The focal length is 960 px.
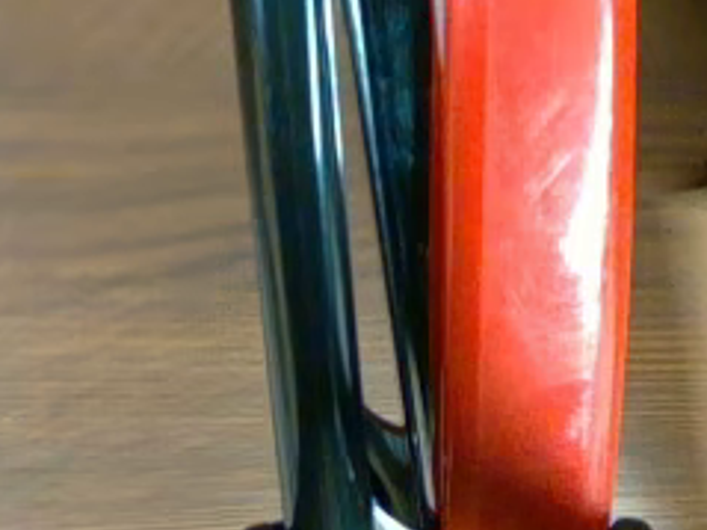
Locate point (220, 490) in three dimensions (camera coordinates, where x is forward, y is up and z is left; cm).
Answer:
(21.5, -4.9, 2.8)

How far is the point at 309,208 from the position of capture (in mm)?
73

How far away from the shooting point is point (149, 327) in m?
0.203

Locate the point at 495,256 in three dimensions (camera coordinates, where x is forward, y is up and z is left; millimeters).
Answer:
(71, 1, -11)

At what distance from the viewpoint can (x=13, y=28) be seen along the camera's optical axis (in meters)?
0.185

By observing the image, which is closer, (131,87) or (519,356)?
(519,356)

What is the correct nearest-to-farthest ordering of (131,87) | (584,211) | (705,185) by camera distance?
(584,211), (131,87), (705,185)

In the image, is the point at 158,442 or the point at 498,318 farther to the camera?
the point at 158,442

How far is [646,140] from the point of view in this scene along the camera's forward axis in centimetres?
21.0

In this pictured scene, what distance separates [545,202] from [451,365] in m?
0.015

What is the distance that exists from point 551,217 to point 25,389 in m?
0.157

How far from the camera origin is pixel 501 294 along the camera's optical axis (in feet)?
0.235

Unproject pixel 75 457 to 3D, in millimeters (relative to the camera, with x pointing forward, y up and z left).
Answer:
(208, -40, 57)

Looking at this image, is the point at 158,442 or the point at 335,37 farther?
the point at 158,442

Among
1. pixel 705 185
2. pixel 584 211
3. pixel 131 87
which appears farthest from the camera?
pixel 705 185

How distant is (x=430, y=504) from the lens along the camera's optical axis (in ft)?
0.264

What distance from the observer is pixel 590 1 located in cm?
6.6

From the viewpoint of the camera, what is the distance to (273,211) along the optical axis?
0.241 ft

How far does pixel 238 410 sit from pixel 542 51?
6.13 inches

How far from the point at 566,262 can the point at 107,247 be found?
0.142 meters

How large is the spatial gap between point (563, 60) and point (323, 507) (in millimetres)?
41

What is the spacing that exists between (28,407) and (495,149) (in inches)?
6.25

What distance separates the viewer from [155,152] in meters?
0.195
